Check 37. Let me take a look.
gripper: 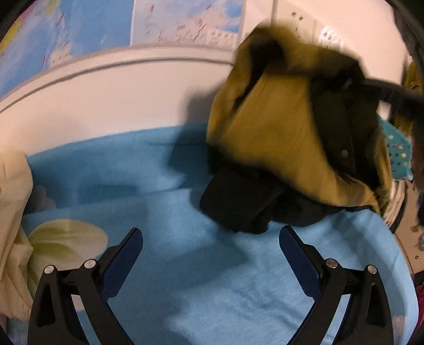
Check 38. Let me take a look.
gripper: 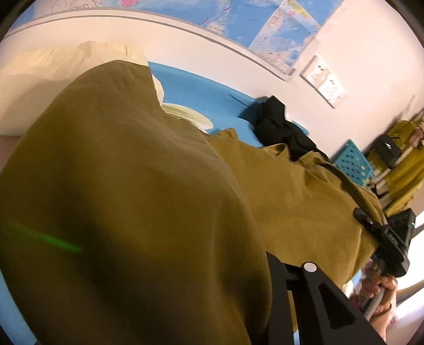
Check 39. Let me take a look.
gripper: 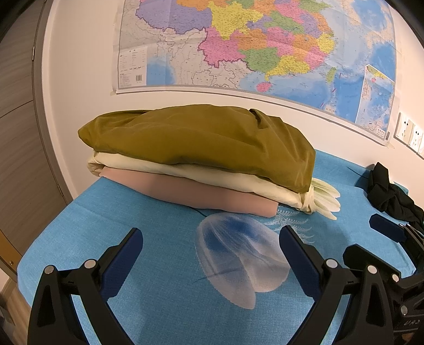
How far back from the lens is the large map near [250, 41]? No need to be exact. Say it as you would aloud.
three hundred ten millimetres
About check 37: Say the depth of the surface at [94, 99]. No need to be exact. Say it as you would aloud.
one hundred ninety-four millimetres
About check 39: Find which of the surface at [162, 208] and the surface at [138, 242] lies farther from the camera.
the surface at [162, 208]
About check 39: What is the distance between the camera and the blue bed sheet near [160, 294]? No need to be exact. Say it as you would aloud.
one hundred thirty-six millimetres
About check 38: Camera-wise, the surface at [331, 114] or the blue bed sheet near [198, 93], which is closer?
the blue bed sheet near [198, 93]
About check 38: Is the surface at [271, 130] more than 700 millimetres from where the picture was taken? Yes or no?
no
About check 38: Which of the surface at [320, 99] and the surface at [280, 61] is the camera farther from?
the surface at [320, 99]
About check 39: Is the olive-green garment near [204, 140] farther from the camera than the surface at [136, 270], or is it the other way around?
the olive-green garment near [204, 140]
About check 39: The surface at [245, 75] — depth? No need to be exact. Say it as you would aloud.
three hundred sixty-two millimetres
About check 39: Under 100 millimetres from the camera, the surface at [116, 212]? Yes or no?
no
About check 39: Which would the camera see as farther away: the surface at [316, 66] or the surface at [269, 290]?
the surface at [316, 66]
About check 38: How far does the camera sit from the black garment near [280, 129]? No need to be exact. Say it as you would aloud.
three hundred forty-nine millimetres
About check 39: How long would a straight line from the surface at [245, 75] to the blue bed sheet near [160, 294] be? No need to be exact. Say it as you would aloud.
four hundred fifty-one millimetres
